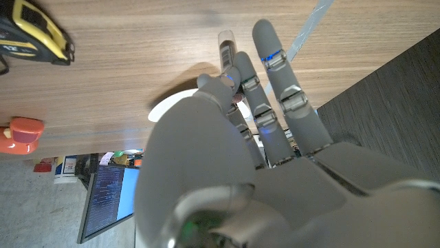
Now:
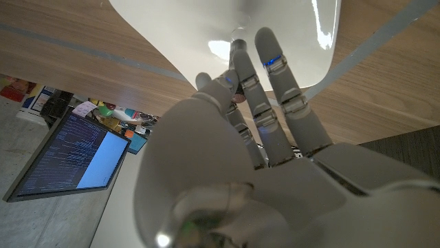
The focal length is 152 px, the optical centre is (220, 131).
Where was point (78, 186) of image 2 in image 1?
[117, 218]
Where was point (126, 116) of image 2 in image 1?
[134, 150]
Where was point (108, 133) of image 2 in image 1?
[125, 169]
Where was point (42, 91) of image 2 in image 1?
[66, 157]
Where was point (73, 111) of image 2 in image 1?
[100, 163]
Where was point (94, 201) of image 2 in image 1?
[125, 230]
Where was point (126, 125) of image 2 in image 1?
[133, 156]
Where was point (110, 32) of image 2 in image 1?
[140, 121]
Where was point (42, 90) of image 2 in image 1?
[66, 156]
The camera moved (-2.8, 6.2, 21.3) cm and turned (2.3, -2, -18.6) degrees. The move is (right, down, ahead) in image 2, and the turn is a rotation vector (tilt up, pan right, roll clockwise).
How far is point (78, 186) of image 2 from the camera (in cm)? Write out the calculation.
In image 1: (117, 218)
Lens distortion: small, but non-square pixels can throw off triangulation
Depth ≈ 84.9 cm
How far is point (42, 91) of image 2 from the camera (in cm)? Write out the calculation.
In image 1: (66, 157)
Lens distortion: small
With the camera's turn undone = (66, 157) rotated by (-2.3, 2, 18.6) degrees = (75, 114)
Shift in x = 75 - 42 = 33 px
Pixels from centre = 75 - 220 = -145 px
Depth = (focal length × move right - pixels from centre × move ahead) / shift = (152 × (-2.8) - (-145) × 21.3) / 33 = (-425.6 - (-3088.5)) / 33 = 2662.9 / 33 = 80.7 cm
